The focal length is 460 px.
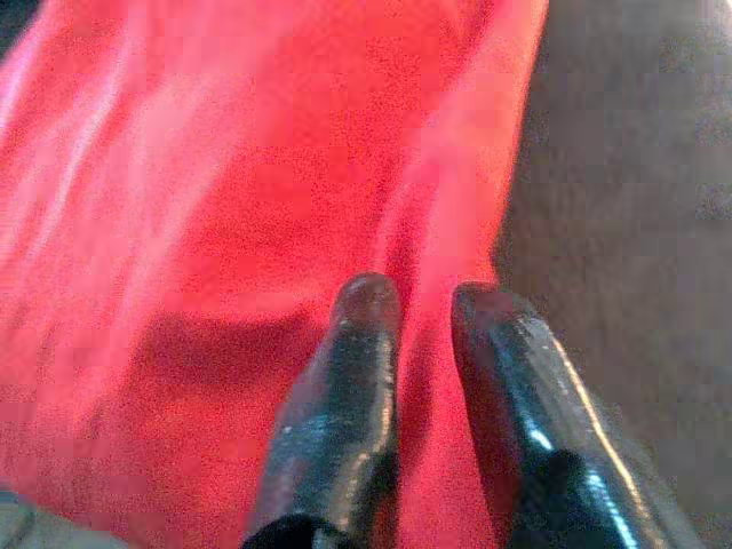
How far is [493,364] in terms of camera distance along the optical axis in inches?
2.72

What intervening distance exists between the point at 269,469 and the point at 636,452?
46 mm

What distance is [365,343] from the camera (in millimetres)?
68

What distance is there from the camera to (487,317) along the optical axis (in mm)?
76

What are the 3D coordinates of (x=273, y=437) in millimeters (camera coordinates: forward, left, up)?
(61, 12, -22)

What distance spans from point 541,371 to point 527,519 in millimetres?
19

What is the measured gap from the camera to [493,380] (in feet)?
0.224

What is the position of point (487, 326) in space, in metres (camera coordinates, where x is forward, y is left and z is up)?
(0.074, -0.020, -0.009)

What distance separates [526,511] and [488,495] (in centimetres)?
1.0

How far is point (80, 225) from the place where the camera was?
154mm

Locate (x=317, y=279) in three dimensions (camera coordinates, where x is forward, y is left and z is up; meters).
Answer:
(0.121, 0.013, -0.003)

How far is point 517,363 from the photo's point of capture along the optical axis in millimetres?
65

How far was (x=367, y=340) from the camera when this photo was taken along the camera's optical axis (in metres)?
0.069

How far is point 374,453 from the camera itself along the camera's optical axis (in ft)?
0.182

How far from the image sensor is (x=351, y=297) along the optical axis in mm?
86
